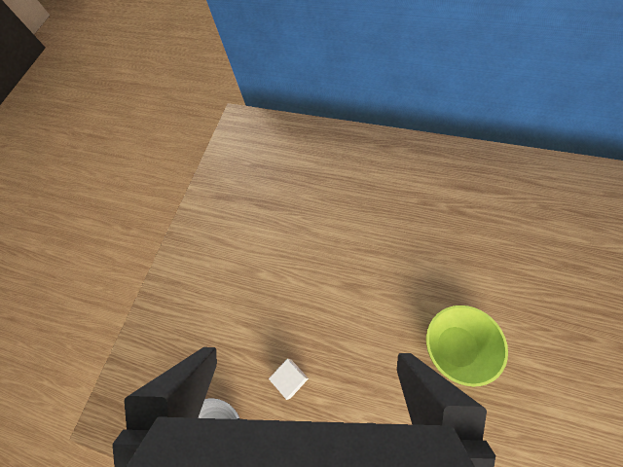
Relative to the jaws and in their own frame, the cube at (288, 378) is 2.8 cm to the left, 17.6 cm down and 24.3 cm forward.
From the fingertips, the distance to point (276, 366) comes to 33.9 cm.
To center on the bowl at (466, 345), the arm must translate right.
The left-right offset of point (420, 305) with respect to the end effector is 15.2 cm to the right.
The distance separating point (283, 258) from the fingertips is 37.4 cm.
